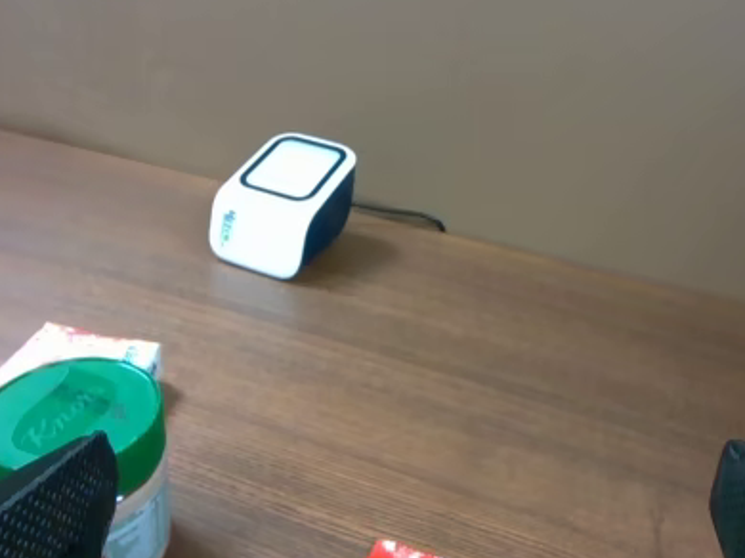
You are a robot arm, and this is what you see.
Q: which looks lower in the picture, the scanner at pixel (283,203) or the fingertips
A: The fingertips are lower in the picture.
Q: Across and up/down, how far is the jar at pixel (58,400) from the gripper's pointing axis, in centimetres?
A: To center the jar at pixel (58,400) on the tool axis, the gripper moves 14.2 centimetres left and 8.8 centimetres down.
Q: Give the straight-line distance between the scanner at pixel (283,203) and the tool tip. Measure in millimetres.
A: 436 millimetres away.
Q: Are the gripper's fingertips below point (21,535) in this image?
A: No.
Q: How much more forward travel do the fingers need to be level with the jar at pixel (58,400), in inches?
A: 4.8 inches ahead.
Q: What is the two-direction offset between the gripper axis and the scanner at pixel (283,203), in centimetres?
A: It's 11.1 centimetres left and 11.3 centimetres down in the gripper's frame.
